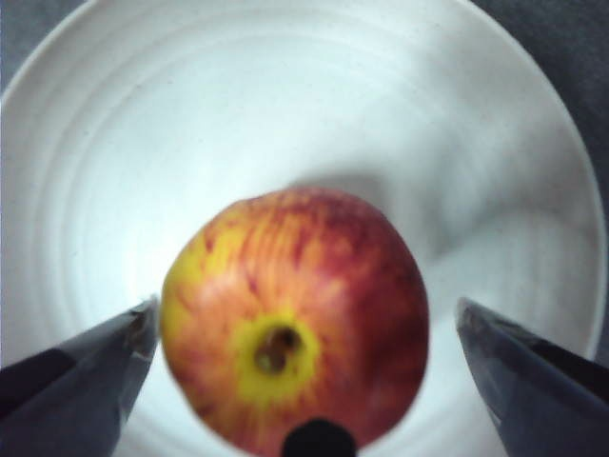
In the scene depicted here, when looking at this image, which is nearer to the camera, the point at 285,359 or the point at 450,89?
the point at 285,359

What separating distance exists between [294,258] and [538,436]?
0.068m

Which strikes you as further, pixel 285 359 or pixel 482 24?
pixel 482 24

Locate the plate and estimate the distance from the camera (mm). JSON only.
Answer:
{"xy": [143, 143], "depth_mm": 158}

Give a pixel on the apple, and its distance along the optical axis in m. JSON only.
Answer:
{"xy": [294, 362], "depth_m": 0.096}

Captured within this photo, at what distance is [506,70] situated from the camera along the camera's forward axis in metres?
0.138

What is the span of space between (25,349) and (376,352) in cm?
14.3

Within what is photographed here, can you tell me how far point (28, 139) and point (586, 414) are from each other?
0.185 meters

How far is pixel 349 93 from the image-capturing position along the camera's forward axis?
0.154 metres

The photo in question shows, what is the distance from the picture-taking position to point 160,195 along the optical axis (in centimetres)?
16.1

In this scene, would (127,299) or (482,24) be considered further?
(127,299)

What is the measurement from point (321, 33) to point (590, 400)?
0.131 meters

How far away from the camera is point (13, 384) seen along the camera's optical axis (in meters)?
0.080

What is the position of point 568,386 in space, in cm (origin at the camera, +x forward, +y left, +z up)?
(8.7, -5.2, -3.2)

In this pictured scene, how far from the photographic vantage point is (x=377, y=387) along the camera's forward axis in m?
0.093

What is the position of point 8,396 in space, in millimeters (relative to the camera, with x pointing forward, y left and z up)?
(74, 53, -29)

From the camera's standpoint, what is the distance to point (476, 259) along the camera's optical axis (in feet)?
0.492

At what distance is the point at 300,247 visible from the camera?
93 millimetres

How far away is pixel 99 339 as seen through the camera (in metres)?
0.100
